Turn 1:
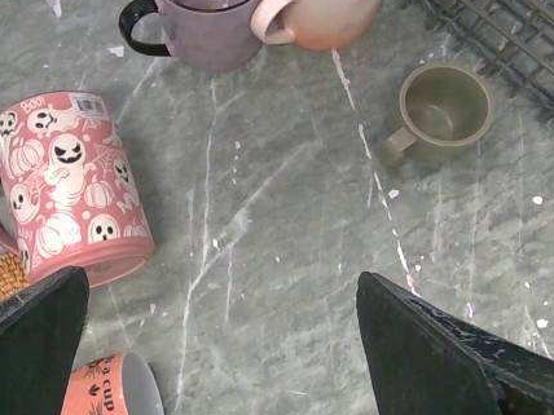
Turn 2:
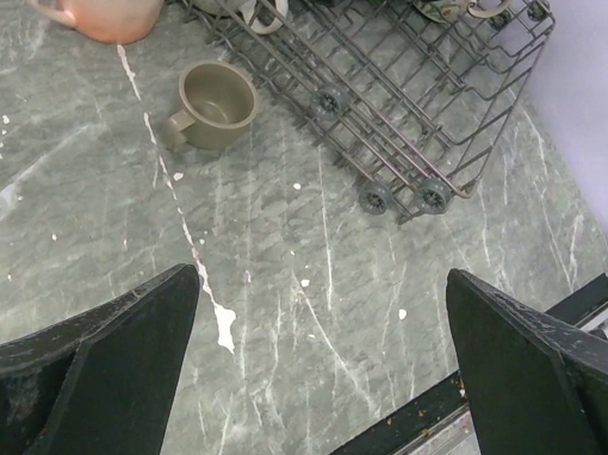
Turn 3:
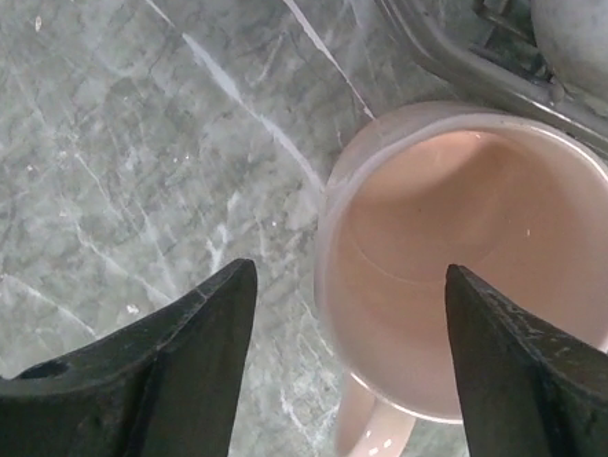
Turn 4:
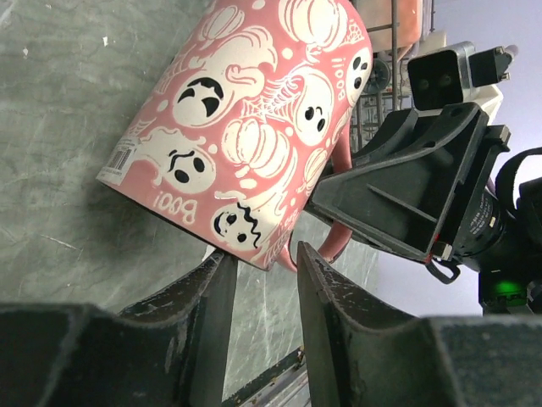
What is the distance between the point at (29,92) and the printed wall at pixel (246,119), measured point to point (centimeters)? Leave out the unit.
8.9
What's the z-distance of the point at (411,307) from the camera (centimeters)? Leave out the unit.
76.0
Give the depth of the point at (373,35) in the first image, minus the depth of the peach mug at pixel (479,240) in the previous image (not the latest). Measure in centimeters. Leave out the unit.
23.0
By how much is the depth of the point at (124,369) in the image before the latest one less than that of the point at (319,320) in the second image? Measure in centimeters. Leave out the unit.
32.9
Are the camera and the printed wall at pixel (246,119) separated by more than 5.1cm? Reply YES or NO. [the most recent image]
YES.
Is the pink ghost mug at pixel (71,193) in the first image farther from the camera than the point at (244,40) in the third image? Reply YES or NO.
YES.
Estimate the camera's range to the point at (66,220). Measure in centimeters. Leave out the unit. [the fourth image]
14.7
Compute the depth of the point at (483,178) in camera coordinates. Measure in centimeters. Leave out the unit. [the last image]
20.1
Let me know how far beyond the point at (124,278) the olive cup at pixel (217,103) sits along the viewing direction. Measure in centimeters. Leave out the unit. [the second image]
7.6
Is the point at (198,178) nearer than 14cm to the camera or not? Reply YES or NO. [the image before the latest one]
NO.
